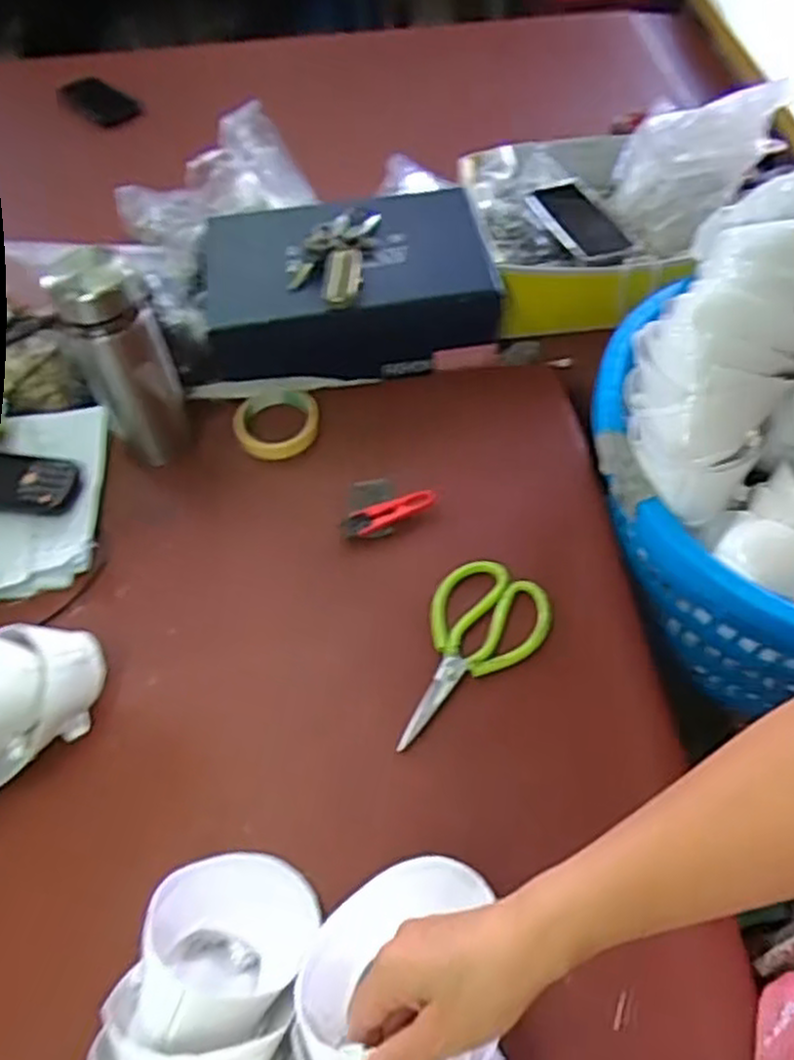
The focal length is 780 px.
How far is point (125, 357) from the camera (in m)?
0.749
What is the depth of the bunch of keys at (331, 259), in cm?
87.7
